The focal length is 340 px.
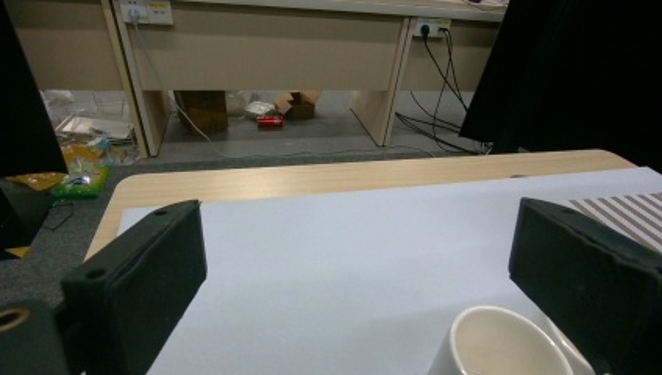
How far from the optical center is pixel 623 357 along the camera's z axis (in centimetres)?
6.3

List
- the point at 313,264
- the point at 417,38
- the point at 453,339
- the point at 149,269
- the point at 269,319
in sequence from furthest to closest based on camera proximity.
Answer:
the point at 417,38 → the point at 313,264 → the point at 269,319 → the point at 453,339 → the point at 149,269

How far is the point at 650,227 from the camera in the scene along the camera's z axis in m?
0.400

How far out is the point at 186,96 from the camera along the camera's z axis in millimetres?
1687

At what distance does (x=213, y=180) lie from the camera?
0.425 m

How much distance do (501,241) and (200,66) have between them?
143.7 centimetres

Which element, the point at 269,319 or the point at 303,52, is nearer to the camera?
the point at 269,319

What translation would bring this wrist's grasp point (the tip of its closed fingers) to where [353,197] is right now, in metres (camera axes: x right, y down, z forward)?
(0.018, 0.003, 0.282)

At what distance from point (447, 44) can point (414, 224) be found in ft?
4.952

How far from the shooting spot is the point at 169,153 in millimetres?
1672

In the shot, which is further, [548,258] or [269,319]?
[269,319]

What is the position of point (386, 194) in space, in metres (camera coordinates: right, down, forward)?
(0.067, 0.007, 0.405)

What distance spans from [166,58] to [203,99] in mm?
337

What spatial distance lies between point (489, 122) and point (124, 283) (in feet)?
5.868

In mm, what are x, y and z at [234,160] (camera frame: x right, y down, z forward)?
(-470, -139, 1673)

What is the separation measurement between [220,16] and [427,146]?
126.1 cm

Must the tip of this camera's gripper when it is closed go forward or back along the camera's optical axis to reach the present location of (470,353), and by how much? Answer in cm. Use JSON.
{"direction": "forward", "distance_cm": 8.5}

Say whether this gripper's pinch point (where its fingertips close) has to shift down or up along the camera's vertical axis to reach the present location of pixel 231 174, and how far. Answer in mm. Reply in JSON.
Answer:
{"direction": "up", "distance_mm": 26}

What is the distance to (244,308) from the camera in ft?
0.878

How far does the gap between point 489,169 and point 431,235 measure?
20.9cm

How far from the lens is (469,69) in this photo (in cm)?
172.2

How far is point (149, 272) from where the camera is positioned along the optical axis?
2.71 inches

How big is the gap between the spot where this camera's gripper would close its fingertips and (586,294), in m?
0.063

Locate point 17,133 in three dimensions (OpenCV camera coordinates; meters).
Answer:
(-0.939, -0.165, 1.011)

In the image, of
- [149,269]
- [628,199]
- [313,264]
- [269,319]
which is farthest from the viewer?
[628,199]

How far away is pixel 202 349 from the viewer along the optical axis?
23.9 centimetres

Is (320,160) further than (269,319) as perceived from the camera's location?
Yes
